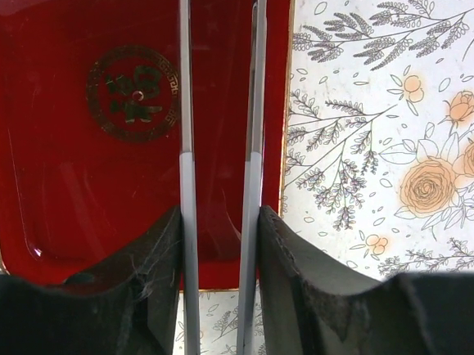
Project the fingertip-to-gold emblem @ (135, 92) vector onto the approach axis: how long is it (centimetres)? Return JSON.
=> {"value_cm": 8.4}
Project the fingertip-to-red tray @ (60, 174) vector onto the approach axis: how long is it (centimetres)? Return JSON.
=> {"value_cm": 5.4}
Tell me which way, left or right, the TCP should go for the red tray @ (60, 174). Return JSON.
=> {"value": "left"}
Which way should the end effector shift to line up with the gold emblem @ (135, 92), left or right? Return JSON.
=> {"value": "left"}
